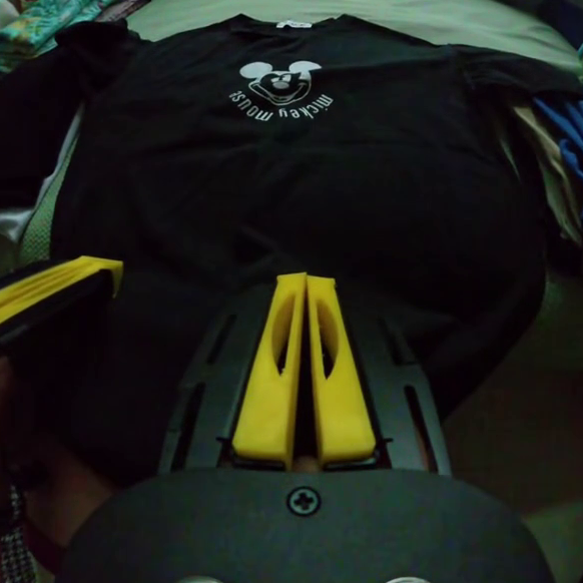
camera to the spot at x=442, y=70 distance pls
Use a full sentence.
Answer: From where the picture was taken, the spot at x=442, y=70 is about 27.6 cm away.
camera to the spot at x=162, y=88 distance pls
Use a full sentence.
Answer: From where the picture was taken, the spot at x=162, y=88 is about 30.5 cm away.
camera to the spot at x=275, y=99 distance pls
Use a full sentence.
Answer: From where the picture was taken, the spot at x=275, y=99 is about 28.1 cm away.
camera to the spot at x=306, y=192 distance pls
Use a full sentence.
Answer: From where the picture was taken, the spot at x=306, y=192 is about 23.9 cm away.
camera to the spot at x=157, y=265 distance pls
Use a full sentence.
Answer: From where the picture was taken, the spot at x=157, y=265 is about 23.6 cm away.
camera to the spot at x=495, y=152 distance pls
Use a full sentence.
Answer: From where the picture was taken, the spot at x=495, y=152 is about 23.4 cm away.
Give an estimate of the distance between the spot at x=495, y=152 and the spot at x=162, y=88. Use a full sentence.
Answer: The spot at x=495, y=152 and the spot at x=162, y=88 sit about 42.5 cm from each other.
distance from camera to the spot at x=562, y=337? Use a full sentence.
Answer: The range from the camera to the spot at x=562, y=337 is 17.9 cm.
